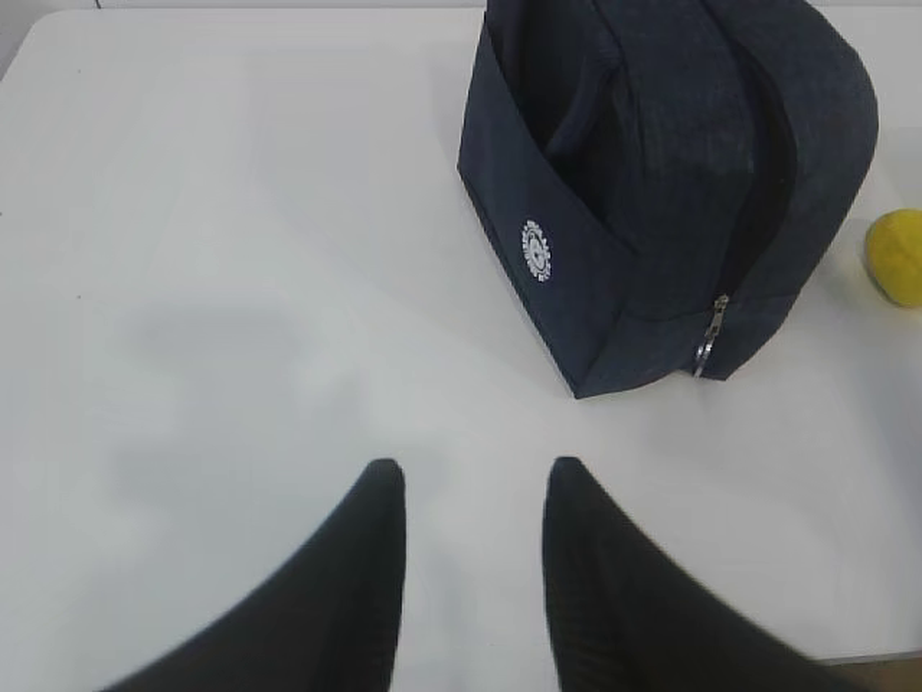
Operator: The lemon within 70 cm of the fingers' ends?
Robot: Yes.
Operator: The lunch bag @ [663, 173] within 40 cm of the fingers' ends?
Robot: Yes.
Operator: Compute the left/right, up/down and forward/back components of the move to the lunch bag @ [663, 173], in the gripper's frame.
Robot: Right 7.0 cm, up 3.4 cm, forward 16.1 cm.
